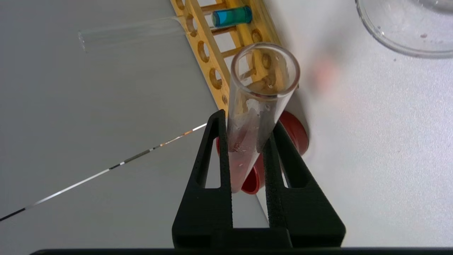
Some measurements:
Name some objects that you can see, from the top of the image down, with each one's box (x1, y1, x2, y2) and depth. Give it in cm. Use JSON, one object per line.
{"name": "wooden test tube rack", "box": [171, 0, 281, 114], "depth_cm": 22.4}
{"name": "clear glass dish", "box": [356, 0, 453, 58], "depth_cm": 13.8}
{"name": "blue liquid vial", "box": [212, 6, 252, 28], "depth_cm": 24.5}

